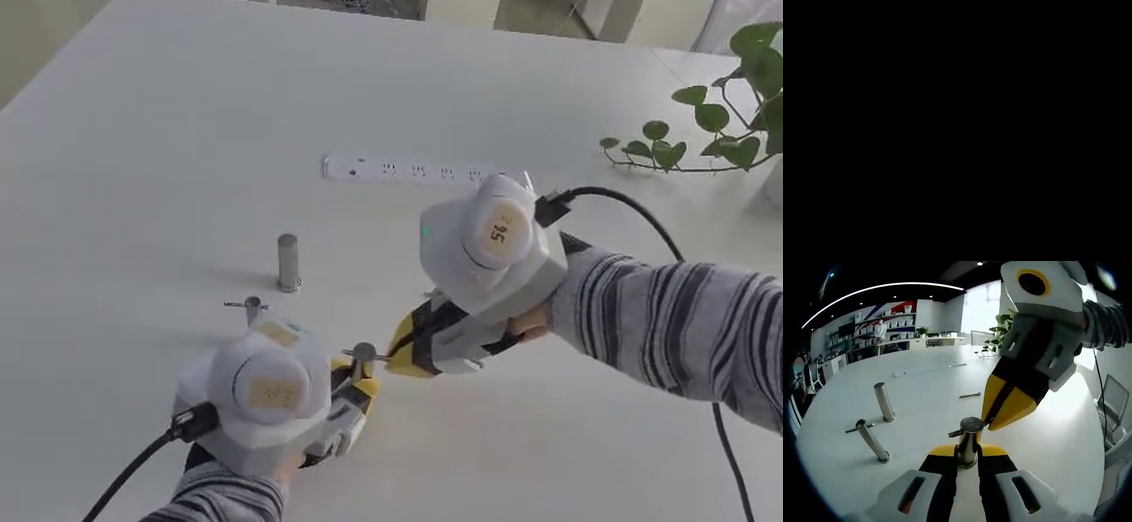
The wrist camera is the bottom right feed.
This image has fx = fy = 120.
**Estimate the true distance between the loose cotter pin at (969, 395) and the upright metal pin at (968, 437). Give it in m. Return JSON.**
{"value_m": 0.169}

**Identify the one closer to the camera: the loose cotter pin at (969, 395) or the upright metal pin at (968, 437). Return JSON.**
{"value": "upright metal pin"}

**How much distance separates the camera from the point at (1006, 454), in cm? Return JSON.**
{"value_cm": 7.8}

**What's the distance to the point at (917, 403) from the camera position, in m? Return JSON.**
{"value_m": 0.217}

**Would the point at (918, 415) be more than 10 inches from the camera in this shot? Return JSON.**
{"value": false}

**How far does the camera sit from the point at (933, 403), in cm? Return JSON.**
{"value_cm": 22.4}

